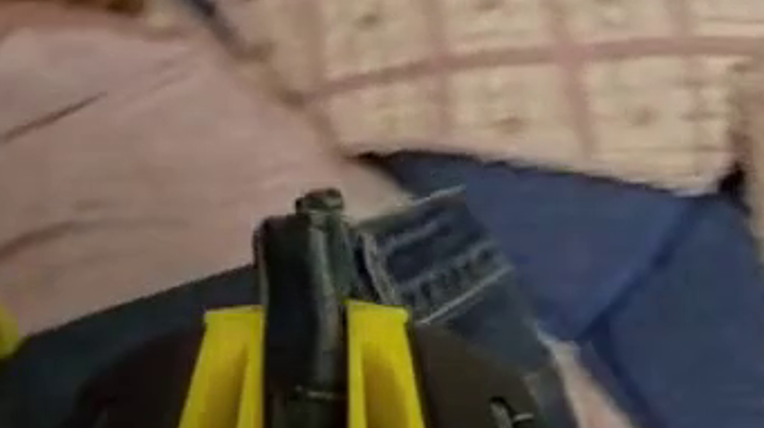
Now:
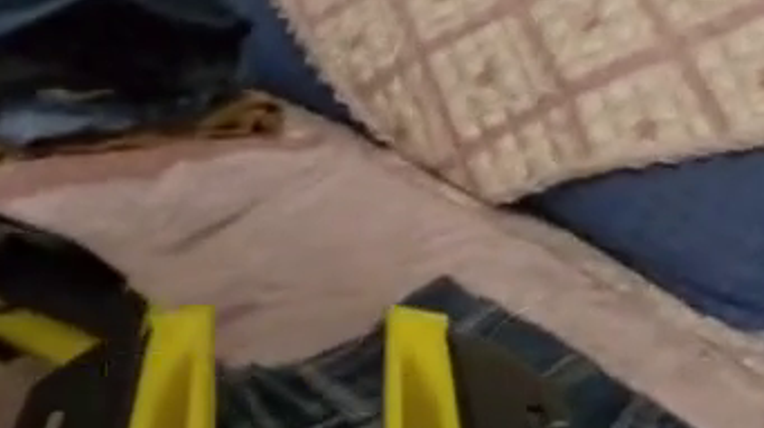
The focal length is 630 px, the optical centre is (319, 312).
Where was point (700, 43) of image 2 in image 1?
[592, 60]
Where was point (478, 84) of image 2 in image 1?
[359, 25]
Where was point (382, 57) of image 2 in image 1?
out of view
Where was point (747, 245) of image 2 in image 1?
[573, 262]
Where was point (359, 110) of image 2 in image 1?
[228, 14]
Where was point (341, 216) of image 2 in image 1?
[180, 132]
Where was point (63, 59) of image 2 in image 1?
out of view
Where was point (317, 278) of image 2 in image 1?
[139, 205]
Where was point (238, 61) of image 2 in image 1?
out of view
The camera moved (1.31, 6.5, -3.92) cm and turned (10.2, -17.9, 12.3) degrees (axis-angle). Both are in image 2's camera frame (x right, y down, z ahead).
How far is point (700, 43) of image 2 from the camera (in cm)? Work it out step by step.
Same point in image 1: (592, 60)
Lens distortion: too large to triangulate
Depth ≈ 85.4 cm
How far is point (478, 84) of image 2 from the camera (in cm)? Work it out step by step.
Same point in image 1: (359, 25)
Lens distortion: too large to triangulate
Depth ≈ 106.8 cm
